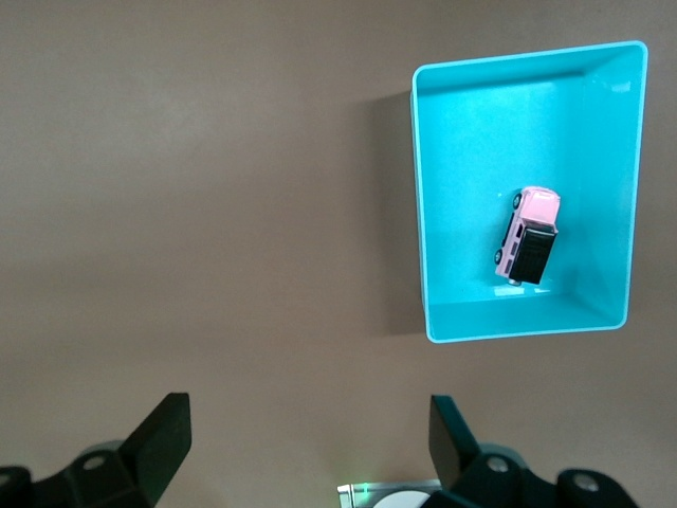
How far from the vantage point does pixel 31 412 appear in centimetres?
62.9

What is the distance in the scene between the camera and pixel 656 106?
0.477 metres

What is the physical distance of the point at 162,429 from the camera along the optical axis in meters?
0.127

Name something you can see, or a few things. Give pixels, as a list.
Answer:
- bin (422,200)

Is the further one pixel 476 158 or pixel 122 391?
pixel 122 391

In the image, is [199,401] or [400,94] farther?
[199,401]

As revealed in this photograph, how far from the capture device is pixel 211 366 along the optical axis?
592 mm

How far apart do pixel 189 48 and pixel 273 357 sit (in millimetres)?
413

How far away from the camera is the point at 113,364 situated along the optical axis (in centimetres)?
60.1

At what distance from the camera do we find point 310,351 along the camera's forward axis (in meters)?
0.577

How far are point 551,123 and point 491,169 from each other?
0.086 m

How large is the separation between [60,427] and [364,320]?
50.9 cm

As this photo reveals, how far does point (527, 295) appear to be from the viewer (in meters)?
0.537

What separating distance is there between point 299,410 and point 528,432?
13.12 inches

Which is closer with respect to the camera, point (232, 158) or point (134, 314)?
point (232, 158)

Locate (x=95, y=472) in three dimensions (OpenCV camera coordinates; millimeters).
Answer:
(-62, 55, 102)

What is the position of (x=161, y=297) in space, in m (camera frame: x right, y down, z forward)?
(-0.252, 0.059, 0.570)

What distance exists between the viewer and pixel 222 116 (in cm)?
50.3
